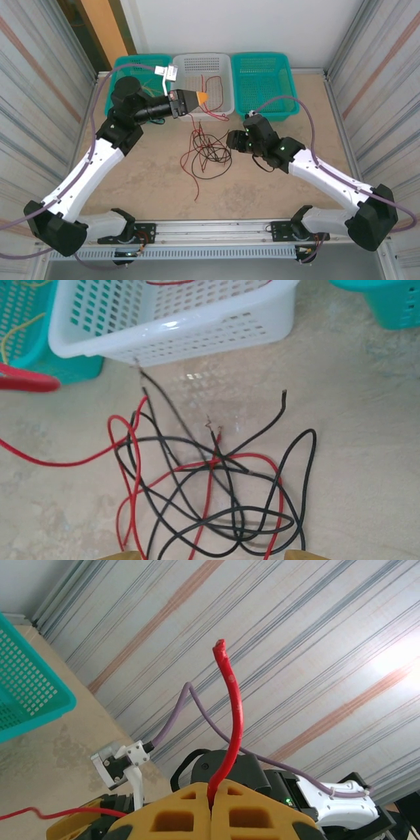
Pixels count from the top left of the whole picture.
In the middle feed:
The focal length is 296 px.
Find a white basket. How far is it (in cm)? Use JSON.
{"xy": [175, 325], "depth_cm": 22.3}
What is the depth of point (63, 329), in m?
0.305
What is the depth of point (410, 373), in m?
0.237
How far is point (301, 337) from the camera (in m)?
0.287
